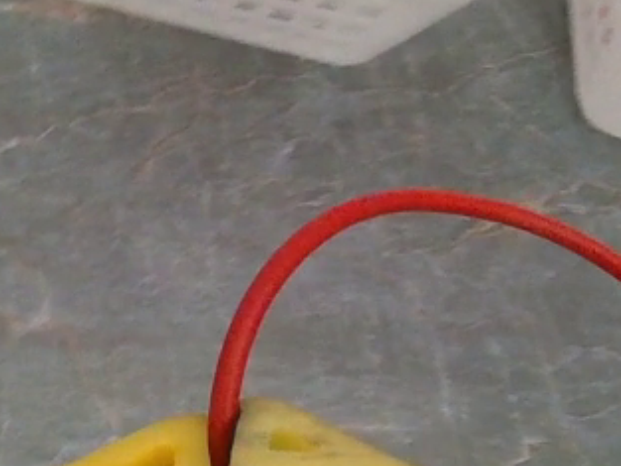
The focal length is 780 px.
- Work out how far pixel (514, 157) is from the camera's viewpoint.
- 10.7 in
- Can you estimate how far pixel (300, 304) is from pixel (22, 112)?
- 3.9 in
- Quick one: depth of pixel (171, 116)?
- 9.3 in
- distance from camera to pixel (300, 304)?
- 9.0 in
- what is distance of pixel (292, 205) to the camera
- 9.4 in
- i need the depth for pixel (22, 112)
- 8.7 in
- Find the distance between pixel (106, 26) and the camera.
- 9.5 in
